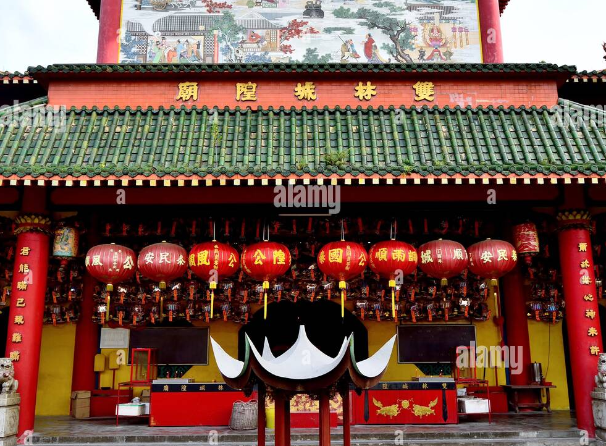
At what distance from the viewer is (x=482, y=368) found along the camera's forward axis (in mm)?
11374

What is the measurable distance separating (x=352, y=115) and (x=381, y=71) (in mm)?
1112

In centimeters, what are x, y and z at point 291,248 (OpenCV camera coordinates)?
(-22, 49, 1010)

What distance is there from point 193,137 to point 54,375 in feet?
20.8

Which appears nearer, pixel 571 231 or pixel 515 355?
pixel 571 231

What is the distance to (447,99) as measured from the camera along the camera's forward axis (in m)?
9.92

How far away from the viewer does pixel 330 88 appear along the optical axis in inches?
395

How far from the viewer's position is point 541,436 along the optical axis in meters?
8.09

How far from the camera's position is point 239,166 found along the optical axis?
787 centimetres

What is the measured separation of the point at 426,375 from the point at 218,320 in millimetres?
4622

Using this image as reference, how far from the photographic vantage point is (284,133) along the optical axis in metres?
8.93

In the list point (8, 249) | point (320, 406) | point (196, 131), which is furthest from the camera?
point (8, 249)

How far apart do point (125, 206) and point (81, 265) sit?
274 centimetres

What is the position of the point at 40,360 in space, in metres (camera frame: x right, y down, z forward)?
(-5.64, 2.95, 11.35)

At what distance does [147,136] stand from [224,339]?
4.80 m

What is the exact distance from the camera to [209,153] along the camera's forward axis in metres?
8.32

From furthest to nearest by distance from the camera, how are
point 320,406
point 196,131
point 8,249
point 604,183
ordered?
point 8,249
point 196,131
point 604,183
point 320,406

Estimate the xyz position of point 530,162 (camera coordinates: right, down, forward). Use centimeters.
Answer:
(344, -92, 796)

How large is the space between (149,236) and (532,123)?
733 centimetres

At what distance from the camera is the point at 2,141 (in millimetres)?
8561

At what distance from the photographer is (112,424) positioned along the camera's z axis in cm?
957

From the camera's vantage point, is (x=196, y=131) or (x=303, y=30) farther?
(x=303, y=30)
